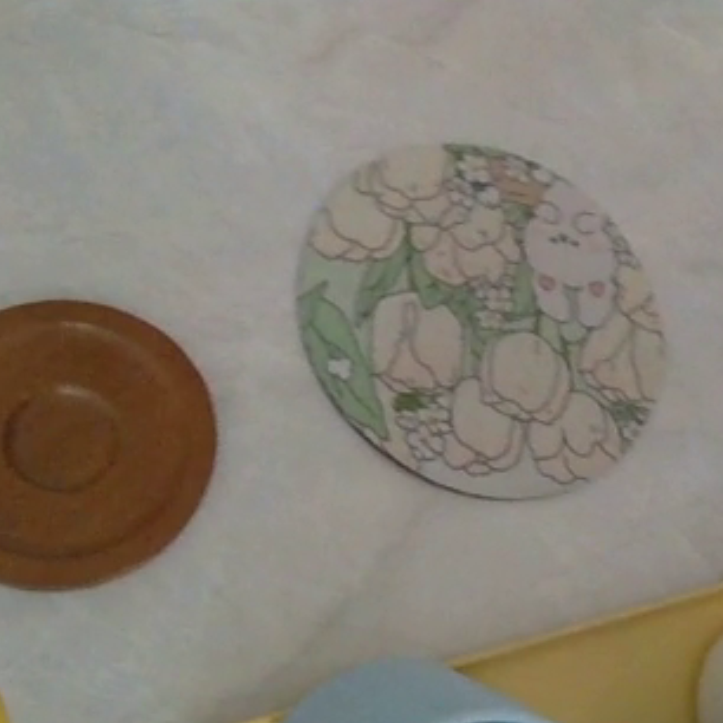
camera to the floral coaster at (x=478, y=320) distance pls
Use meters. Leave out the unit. 0.432
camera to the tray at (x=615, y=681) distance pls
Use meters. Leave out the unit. 0.394
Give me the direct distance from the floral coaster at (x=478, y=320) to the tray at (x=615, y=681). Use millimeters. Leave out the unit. 171
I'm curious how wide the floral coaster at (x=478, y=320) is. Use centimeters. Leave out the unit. 18.1
